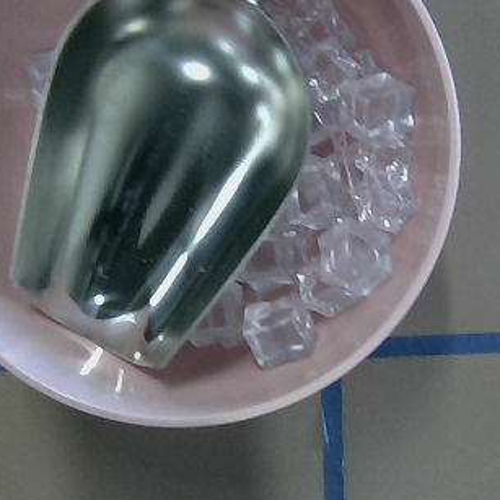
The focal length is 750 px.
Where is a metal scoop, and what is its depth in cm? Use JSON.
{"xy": [170, 147], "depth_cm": 28.1}
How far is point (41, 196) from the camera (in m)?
0.285
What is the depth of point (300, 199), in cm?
31.5
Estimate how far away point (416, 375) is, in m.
0.362
